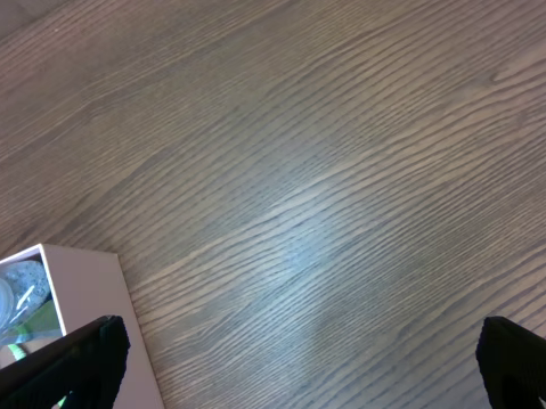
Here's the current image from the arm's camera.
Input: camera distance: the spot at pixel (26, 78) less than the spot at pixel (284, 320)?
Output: no
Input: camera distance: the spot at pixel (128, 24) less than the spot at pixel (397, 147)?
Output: no
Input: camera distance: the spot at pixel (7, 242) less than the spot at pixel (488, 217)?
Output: no
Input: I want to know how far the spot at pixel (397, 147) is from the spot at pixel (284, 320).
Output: around 20.8 cm
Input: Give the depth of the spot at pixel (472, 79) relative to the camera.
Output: around 37.7 cm
